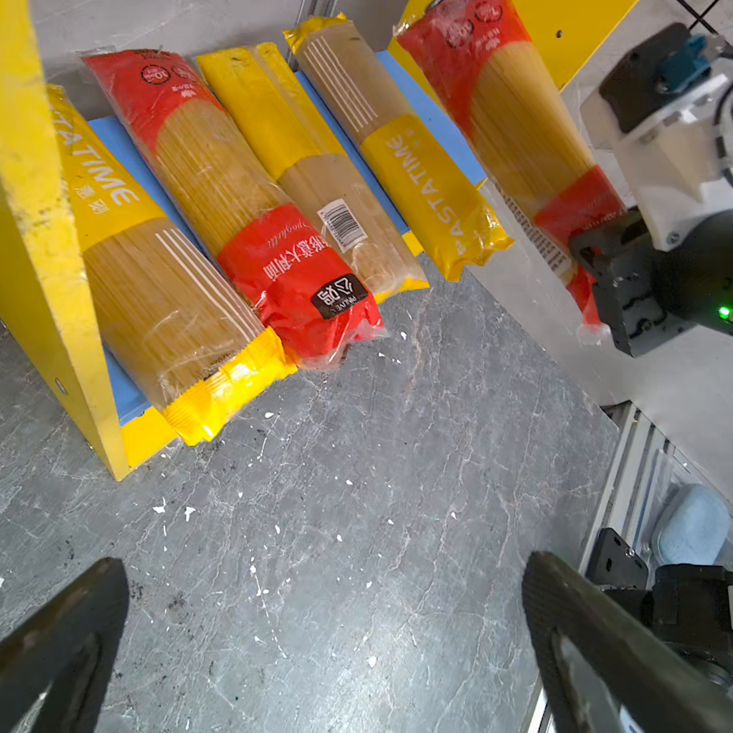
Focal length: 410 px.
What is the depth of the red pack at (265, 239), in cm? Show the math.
Physical size ~ 27.5 cm
Edge pixels: (123, 51), (347, 346)
Size in the image = sqrt((347 - 123)**2 + (346 - 51)**2) = 370 px
Depth = focal length * physical size / size in the image = 410 * 27.5 / 370 = 30.5 cm
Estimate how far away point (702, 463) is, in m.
0.62
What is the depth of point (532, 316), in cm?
67.1
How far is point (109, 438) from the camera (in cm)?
24.3
